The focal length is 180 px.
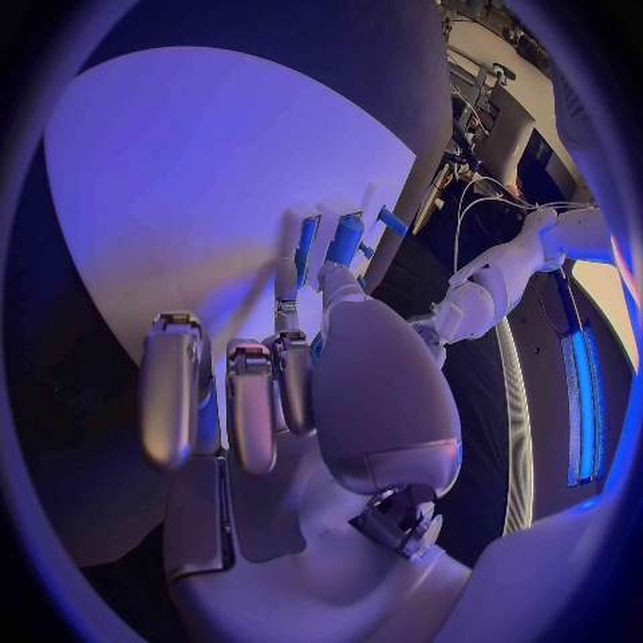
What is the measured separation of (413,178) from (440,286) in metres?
2.172

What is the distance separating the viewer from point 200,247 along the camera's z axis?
7.2 centimetres

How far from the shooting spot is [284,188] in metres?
0.092

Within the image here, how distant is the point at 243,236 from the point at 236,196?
2.0 centimetres

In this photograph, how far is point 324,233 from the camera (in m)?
0.125

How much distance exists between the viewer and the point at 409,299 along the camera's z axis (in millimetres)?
1603

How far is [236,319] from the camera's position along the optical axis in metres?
0.125

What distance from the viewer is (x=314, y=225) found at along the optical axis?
0.367 feet

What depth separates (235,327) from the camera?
12.9 centimetres

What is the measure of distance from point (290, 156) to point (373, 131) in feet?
0.298

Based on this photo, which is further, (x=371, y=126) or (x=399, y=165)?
(x=399, y=165)

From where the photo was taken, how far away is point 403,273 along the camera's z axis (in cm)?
175.4

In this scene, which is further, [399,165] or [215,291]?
[399,165]

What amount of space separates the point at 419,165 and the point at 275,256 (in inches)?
14.43

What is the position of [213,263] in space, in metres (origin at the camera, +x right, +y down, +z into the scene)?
(-0.054, -0.024, 0.083)

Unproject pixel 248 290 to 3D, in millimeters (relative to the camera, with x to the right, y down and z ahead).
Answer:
(-47, -17, 118)

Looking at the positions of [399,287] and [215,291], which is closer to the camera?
[215,291]

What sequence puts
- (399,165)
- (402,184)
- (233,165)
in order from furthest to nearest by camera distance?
(402,184) → (399,165) → (233,165)

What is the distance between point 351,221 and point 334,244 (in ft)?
0.067

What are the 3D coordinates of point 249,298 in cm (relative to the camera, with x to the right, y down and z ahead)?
(-4.8, -1.3, 12.5)

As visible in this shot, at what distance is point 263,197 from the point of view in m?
0.085

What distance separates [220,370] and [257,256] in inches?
3.46

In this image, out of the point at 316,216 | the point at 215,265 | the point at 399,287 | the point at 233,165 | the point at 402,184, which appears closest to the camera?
the point at 233,165
